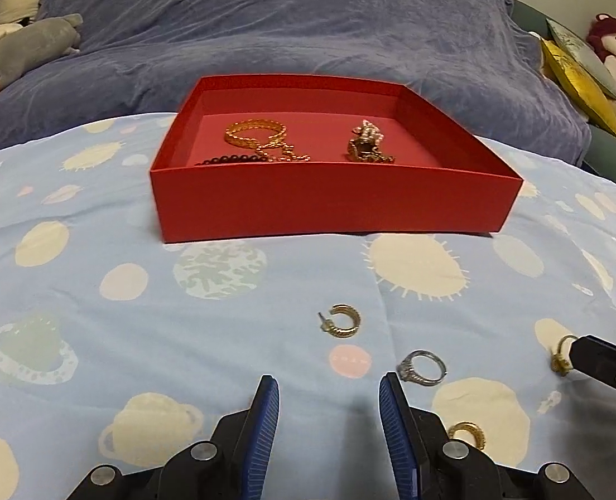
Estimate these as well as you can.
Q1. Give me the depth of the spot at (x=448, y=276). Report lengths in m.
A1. 0.203

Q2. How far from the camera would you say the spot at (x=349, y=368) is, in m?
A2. 0.147

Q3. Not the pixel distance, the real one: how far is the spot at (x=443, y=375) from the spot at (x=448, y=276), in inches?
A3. 2.9

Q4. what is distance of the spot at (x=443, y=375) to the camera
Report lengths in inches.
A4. 5.8

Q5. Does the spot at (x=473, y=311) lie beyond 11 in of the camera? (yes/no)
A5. No.

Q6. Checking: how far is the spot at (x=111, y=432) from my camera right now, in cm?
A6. 11.0

